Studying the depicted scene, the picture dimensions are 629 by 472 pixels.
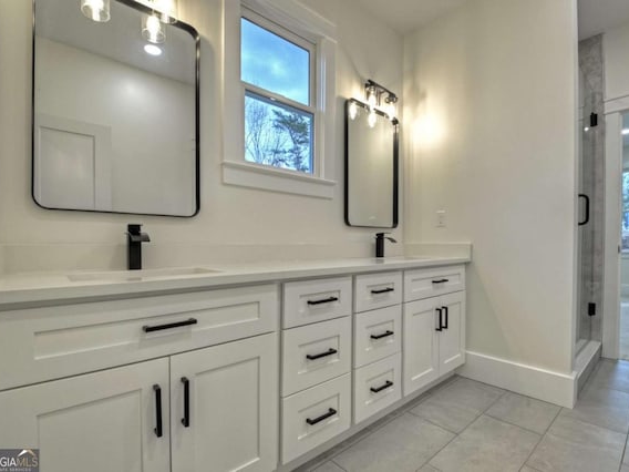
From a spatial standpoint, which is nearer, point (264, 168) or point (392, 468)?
point (392, 468)

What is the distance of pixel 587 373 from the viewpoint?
7.20 feet

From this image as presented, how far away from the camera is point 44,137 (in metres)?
1.28

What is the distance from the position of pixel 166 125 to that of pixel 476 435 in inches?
84.3

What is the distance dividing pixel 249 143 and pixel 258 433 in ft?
4.61

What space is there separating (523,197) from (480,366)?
3.91 feet

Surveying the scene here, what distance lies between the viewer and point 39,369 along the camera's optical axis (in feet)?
2.71

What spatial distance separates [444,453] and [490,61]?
244 centimetres

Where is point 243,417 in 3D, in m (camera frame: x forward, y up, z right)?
(1.16, -0.64, -0.25)

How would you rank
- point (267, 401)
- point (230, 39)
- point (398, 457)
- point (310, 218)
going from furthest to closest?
point (310, 218) > point (230, 39) > point (398, 457) > point (267, 401)

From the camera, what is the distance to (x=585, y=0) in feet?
7.59

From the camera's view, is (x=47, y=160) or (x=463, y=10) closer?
(x=47, y=160)

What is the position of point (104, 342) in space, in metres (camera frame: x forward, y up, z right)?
(0.91, -0.29, -0.58)

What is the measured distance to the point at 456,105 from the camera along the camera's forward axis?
2412mm

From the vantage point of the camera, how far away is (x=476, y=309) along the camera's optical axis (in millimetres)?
2290

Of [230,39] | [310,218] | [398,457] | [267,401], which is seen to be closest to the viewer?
[267,401]

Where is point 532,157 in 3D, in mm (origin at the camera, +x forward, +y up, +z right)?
(2049, 504, 1407)

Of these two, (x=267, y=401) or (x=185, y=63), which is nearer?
(x=267, y=401)

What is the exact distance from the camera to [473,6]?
233 cm

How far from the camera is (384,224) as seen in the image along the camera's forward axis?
2573 mm

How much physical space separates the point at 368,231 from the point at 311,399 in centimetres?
139

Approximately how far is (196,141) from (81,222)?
612mm

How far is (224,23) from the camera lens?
169cm
